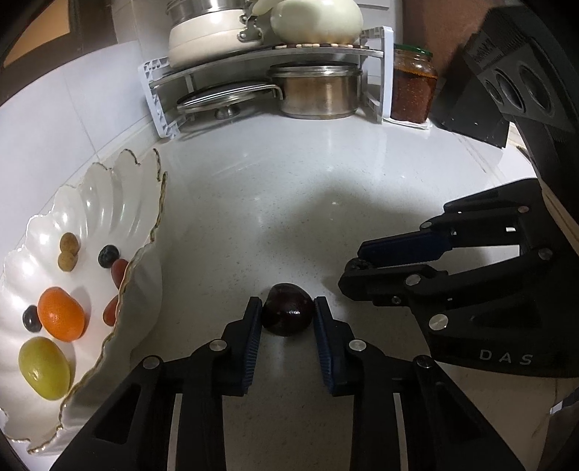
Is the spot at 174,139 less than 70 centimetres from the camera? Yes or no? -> Yes
